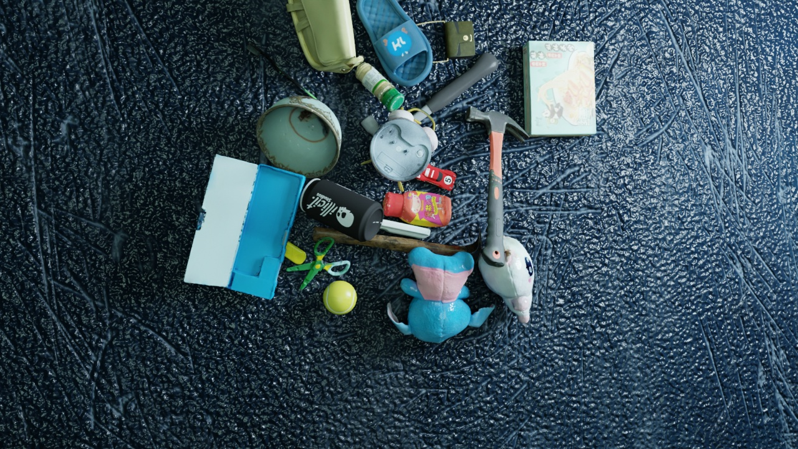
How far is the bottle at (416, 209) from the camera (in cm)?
113.9
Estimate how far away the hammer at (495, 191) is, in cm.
112.0
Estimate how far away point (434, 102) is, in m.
1.15
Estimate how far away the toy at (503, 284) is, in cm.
114.2
